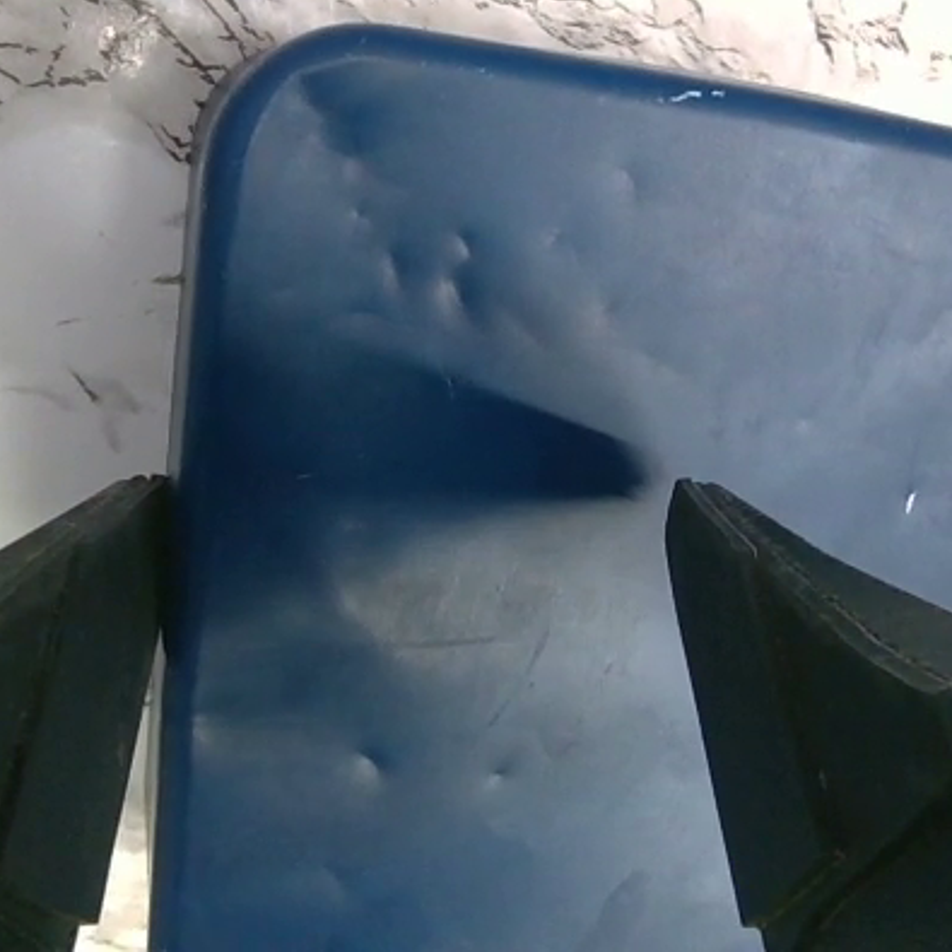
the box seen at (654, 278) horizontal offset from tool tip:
0.035 m to the right
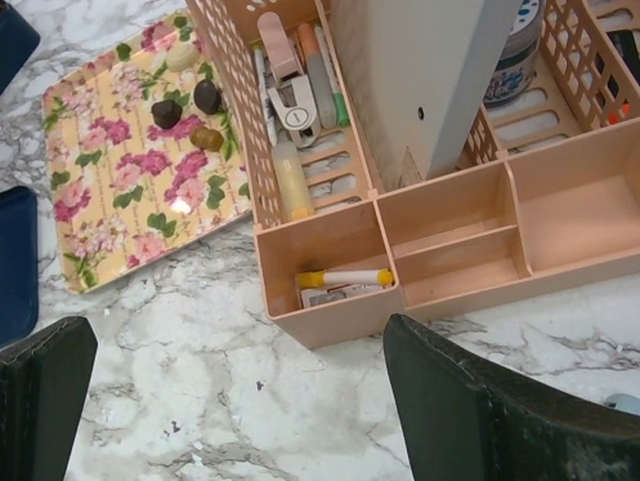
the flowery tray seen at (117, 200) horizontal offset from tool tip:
0.135 m to the left
